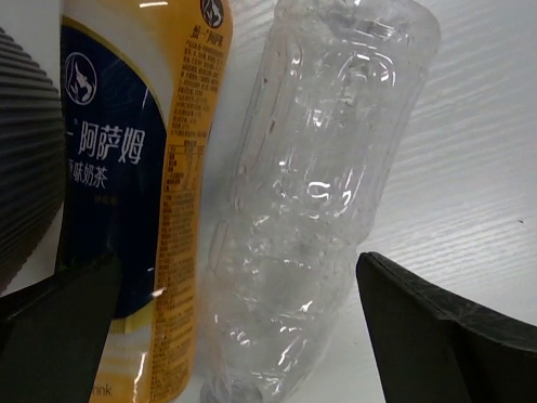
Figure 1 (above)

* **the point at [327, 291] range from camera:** 215 mm
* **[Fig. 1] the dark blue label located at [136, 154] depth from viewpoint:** 148 mm
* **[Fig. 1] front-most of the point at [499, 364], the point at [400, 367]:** The point at [499, 364]
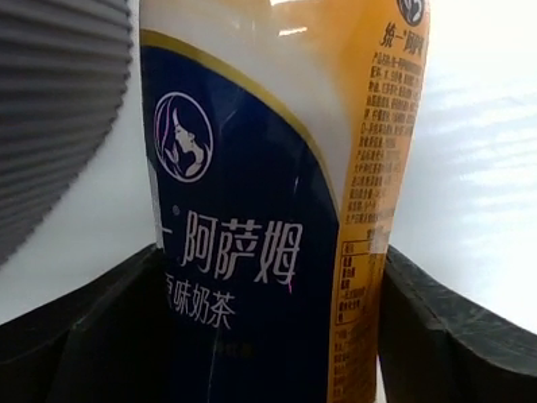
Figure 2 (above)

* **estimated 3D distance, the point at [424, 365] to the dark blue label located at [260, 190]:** 41 mm
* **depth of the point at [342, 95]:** 91 mm
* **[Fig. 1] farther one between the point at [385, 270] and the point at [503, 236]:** The point at [503, 236]
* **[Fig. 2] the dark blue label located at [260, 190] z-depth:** 94 mm
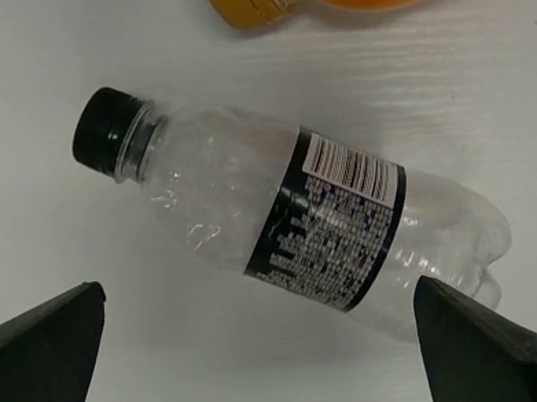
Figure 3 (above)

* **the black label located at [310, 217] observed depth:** 179 mm
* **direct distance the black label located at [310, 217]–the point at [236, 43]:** 80 mm
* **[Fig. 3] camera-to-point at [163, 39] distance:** 215 mm
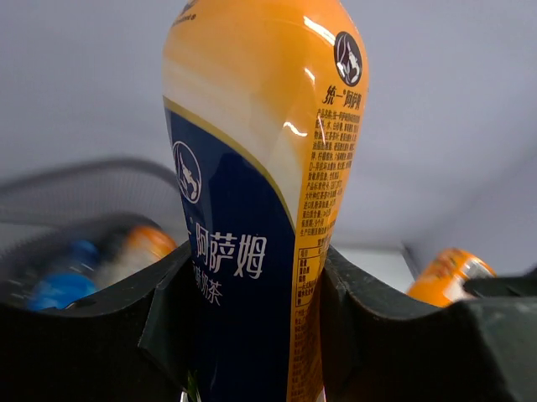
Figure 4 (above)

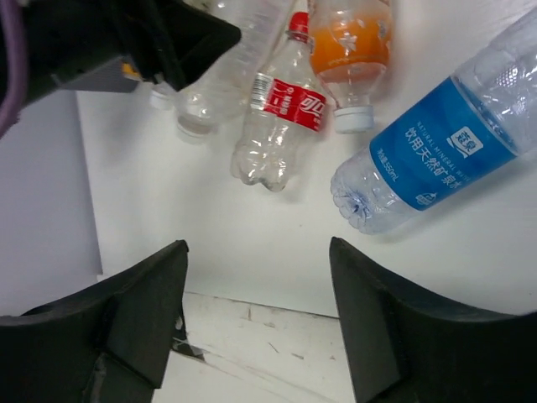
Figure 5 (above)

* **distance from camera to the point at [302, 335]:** 365 mm
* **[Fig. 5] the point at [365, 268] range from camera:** 105 mm
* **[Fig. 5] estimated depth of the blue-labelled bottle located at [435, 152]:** 193 mm
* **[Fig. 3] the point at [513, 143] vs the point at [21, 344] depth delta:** 126 mm
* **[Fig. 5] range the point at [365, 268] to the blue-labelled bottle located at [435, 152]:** 121 mm
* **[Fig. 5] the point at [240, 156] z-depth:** 313 mm
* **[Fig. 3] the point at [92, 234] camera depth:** 245 mm
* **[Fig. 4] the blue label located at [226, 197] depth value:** 80 mm
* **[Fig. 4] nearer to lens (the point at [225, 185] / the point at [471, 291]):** The point at [225, 185]
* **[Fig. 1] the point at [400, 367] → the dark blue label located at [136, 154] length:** 107 mm
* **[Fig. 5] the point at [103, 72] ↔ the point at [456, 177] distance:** 514 mm
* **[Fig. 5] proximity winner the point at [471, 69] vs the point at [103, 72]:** The point at [471, 69]
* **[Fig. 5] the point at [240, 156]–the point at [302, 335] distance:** 206 mm
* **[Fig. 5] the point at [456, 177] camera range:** 196 mm
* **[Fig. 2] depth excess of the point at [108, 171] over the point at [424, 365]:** 81 mm
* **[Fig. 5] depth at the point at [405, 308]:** 73 mm
